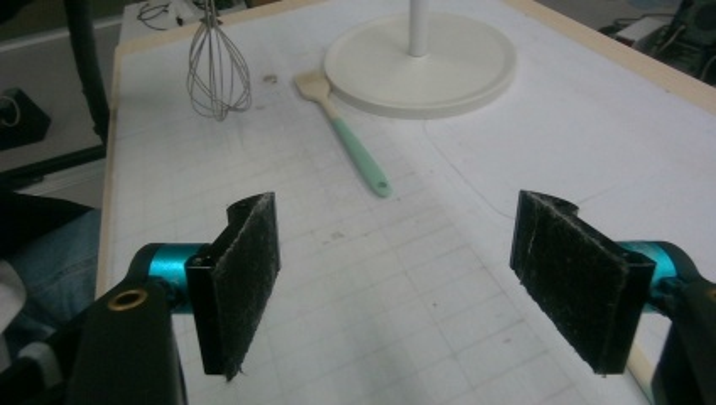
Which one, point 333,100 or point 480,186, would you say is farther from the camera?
point 333,100

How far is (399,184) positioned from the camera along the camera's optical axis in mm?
291

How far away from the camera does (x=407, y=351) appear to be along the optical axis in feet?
0.679

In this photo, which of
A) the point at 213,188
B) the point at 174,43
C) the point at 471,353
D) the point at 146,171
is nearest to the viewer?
the point at 471,353

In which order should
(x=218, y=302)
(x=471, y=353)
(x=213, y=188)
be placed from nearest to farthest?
(x=218, y=302) → (x=471, y=353) → (x=213, y=188)

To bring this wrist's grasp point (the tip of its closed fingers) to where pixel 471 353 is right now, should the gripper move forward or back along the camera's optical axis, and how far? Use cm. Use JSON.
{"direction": "forward", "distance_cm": 9.1}

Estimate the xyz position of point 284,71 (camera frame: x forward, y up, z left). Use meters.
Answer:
(0.422, 0.151, 0.084)

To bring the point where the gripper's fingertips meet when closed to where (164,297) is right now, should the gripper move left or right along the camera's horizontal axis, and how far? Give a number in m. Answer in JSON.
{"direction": "left", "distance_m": 0.042}

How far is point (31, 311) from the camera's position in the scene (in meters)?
0.322

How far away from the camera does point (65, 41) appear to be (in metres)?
2.098

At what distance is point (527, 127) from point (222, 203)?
10.61 inches

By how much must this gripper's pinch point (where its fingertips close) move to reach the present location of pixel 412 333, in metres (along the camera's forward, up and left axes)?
(0.101, -0.068, -0.023)

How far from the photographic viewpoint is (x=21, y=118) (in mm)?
1420

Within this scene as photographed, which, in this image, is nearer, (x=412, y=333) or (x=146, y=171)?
(x=412, y=333)

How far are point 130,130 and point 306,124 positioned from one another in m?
0.184

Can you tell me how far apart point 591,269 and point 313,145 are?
0.280m

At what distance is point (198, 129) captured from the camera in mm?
364

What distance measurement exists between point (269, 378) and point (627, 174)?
0.959 feet

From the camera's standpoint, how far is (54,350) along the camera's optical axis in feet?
0.198

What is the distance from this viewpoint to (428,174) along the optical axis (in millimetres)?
295

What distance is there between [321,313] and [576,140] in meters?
0.252

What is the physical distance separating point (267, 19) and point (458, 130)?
353 millimetres

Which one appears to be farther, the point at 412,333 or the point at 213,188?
the point at 213,188

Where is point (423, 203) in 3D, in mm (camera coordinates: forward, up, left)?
(277, 0, -49)

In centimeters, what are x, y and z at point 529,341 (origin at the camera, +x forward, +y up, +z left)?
(20.5, -7.8, -9.7)

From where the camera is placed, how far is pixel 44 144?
1.456 meters

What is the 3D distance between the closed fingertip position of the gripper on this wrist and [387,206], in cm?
16.6
